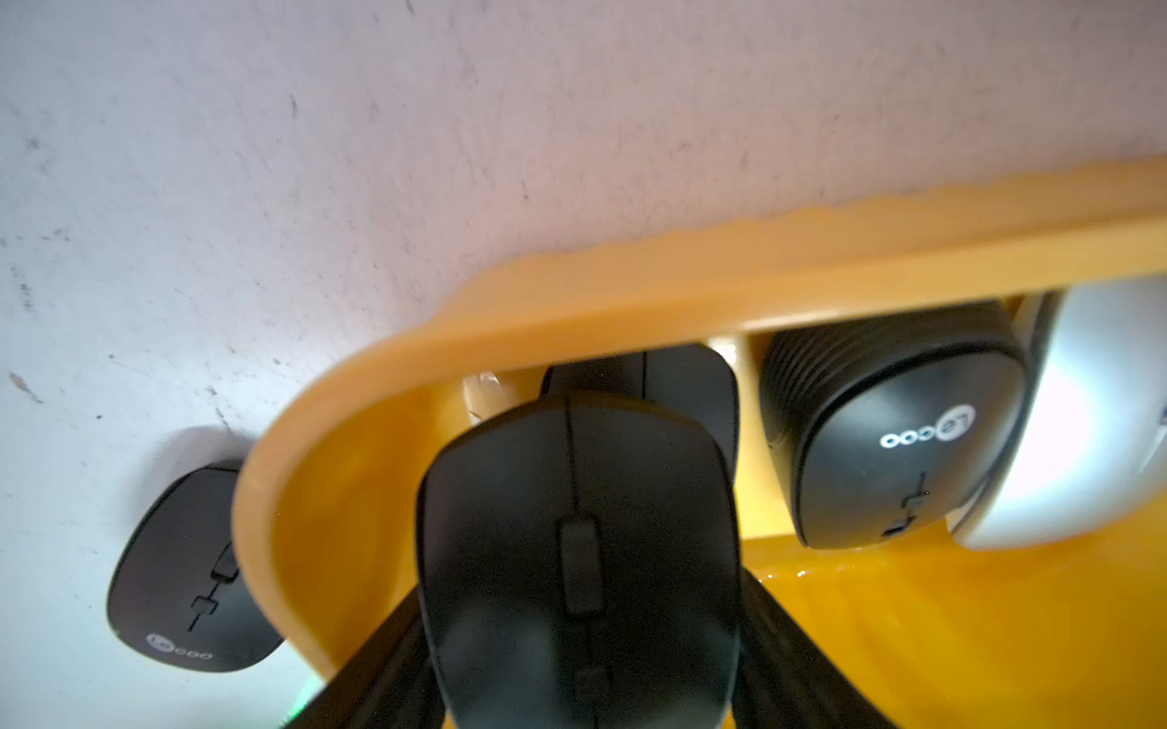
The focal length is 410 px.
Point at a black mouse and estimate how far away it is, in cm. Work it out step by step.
Position in the image: (578, 536)
Endpoints: (418, 560), (740, 560)
Apparent size = 740 - 418 = 322 px
Real size ≈ 5.7 cm
Depth = focal length * real size / apparent size = 410 * 5.7 / 322 = 7.3 cm
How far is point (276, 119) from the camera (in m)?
0.092
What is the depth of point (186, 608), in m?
0.135
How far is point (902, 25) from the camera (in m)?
0.085
